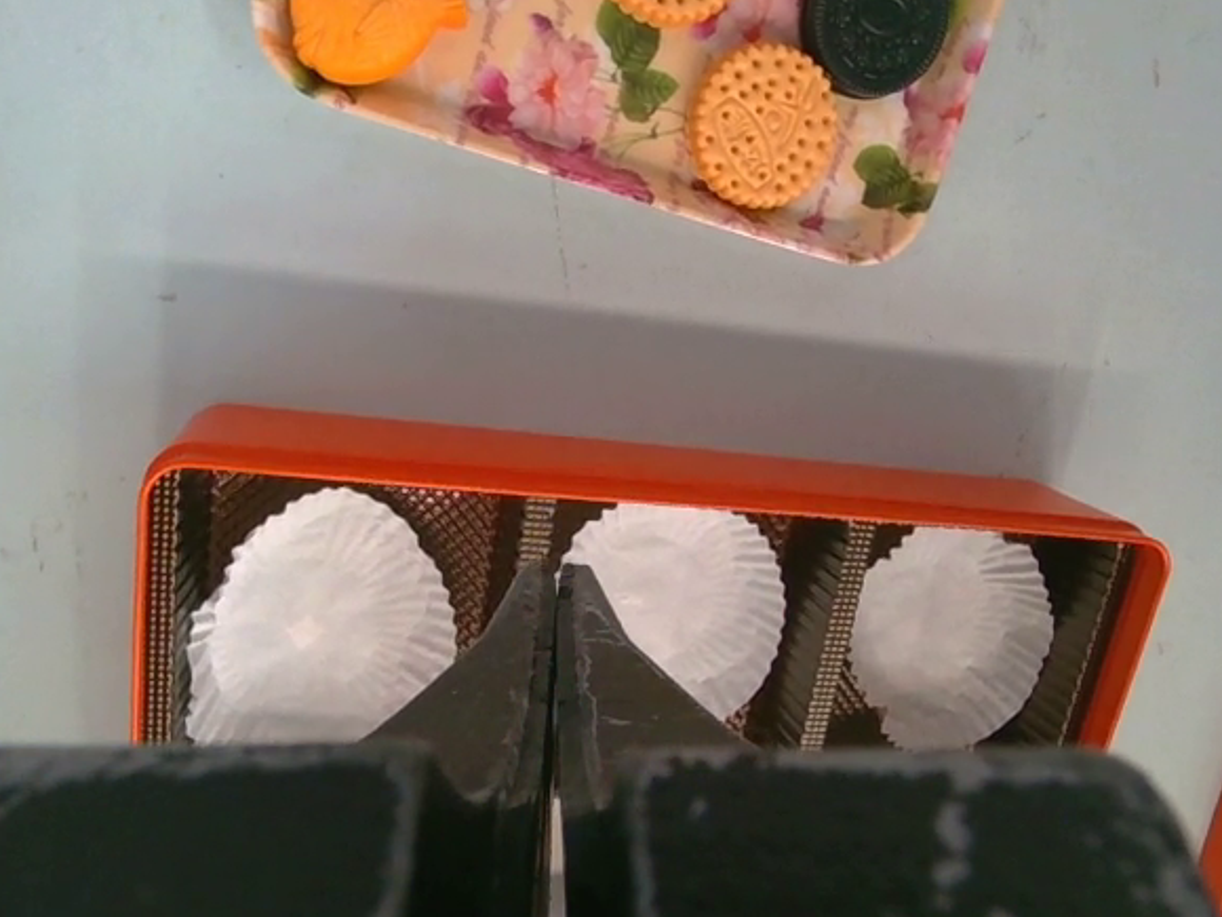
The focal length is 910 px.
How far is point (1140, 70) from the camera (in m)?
0.309
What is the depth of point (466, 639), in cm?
31.4
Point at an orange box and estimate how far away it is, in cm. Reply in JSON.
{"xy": [243, 443], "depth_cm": 24.2}
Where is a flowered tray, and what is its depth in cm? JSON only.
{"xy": [553, 89], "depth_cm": 27.3}
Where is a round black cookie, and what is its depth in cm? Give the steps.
Position in the image: (875, 11)
Edges: (801, 31), (944, 31)
Apparent size = 944 - 801 = 143 px
True size: about 4.5 cm
Depth = focal length * true size / apparent size = 910 * 4.5 / 143 = 28.6 cm
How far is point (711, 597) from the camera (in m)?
0.327
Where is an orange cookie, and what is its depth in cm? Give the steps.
Position in the image: (763, 106)
Edges: (761, 45), (761, 207)
Apparent size = 207 - 45 = 162 px
True size: about 4.7 cm
Depth = focal length * true size / apparent size = 910 * 4.7 / 162 = 26.4 cm
